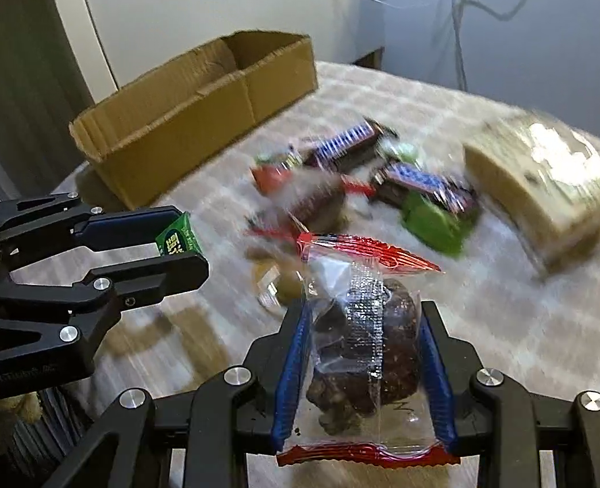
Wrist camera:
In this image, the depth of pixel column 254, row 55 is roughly 42 centimetres.
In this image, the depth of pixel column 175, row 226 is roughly 17 centimetres.
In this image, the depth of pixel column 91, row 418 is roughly 17 centimetres.
